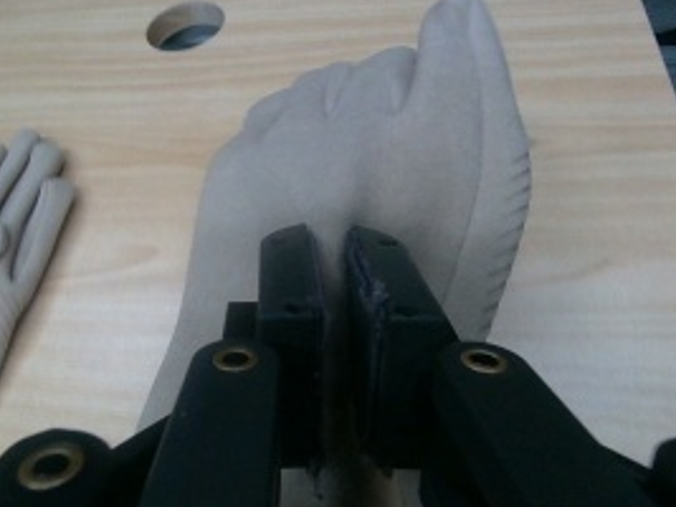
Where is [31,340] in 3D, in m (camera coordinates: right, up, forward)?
(-0.129, -0.037, 0.218)

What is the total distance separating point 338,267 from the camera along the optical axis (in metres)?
0.121

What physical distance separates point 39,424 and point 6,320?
0.046 meters

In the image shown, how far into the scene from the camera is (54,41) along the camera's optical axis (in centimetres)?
33.5

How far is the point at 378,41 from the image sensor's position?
0.994ft

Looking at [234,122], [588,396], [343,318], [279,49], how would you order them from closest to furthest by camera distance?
[343,318] → [588,396] → [234,122] → [279,49]

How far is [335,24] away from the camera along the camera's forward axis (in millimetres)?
315

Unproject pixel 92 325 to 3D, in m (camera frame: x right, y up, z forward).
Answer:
(-0.103, -0.030, 0.220)

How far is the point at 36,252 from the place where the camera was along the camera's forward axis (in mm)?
229

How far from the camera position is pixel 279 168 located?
13.8 centimetres

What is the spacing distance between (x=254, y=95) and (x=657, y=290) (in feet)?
0.660

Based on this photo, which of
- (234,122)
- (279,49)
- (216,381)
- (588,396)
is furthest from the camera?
(279,49)

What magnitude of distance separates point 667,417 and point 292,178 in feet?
0.476

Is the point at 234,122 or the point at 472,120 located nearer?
the point at 472,120

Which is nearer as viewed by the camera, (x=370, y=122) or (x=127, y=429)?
(x=370, y=122)

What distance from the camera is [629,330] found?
8.05 inches

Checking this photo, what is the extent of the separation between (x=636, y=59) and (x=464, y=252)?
0.210 metres

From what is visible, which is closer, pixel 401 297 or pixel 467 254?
pixel 401 297

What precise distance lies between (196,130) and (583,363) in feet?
0.664

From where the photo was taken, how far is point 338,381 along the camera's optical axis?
9.6 cm

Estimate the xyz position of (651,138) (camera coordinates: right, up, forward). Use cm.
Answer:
(13.3, 4.9, 25.1)

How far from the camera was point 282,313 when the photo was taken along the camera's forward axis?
7.7 cm

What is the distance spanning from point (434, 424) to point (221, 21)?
1.063 ft
